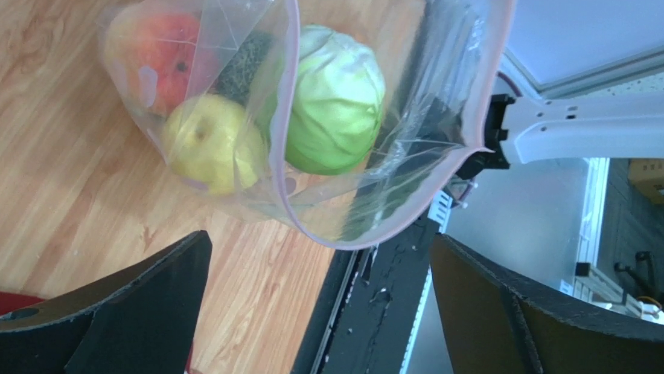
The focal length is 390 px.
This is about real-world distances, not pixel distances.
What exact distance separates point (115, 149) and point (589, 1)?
0.710m

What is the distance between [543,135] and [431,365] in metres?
0.345

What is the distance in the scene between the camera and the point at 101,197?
35.3 cm

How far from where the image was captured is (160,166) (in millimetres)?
385

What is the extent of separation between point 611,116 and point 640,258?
3.177 metres

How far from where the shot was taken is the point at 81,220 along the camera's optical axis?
0.341m

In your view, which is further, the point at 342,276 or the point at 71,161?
the point at 342,276

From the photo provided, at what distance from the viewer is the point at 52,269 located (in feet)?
1.069

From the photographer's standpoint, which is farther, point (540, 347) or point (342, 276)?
point (342, 276)

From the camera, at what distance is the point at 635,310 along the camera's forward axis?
0.866 m

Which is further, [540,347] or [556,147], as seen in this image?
[556,147]

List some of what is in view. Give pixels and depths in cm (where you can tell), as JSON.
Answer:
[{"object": "yellow pear", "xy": [212, 144]}, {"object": "pale green cabbage", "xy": [334, 99], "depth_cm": 22.7}]

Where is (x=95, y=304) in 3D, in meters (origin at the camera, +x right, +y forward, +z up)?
(-0.048, 0.078, -0.024)

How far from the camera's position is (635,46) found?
658mm

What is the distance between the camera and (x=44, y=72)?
339mm

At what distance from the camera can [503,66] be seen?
2.409 ft

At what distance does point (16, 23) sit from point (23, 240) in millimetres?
188

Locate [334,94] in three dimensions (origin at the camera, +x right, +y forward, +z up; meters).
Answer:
(0.001, 0.227, 0.053)
